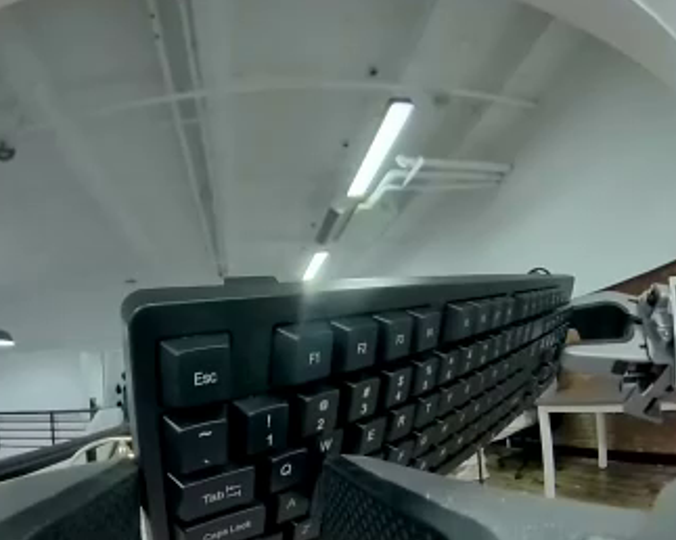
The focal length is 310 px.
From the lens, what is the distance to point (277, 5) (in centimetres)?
189.7

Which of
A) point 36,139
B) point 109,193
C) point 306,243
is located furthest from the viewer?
point 306,243

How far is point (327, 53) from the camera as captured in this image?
2388 millimetres

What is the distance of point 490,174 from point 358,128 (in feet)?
4.878

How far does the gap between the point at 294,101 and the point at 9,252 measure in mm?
4704

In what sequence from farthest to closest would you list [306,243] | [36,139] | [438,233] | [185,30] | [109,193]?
[306,243], [438,233], [109,193], [36,139], [185,30]

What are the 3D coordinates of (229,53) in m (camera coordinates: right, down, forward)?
(-0.717, -1.671, 2.114)

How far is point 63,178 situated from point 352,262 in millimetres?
5239

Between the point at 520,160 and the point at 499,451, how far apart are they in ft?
10.212

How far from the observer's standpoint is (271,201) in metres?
4.287

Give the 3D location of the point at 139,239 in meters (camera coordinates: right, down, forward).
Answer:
(-2.961, -0.525, 4.218)

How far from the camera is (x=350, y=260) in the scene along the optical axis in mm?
6483

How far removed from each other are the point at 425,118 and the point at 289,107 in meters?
1.336

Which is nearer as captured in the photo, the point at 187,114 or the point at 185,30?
the point at 185,30

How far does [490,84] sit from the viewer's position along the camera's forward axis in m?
2.902

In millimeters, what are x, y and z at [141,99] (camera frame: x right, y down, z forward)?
(-1596, -1554, 2273)

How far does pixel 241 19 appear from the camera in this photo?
190.4 cm

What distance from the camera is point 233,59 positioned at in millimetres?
2177

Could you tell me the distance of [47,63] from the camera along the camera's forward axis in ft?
5.179

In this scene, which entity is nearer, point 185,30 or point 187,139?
point 185,30

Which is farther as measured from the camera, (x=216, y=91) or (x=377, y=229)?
(x=377, y=229)

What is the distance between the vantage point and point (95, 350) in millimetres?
6092

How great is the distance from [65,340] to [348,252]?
6592mm
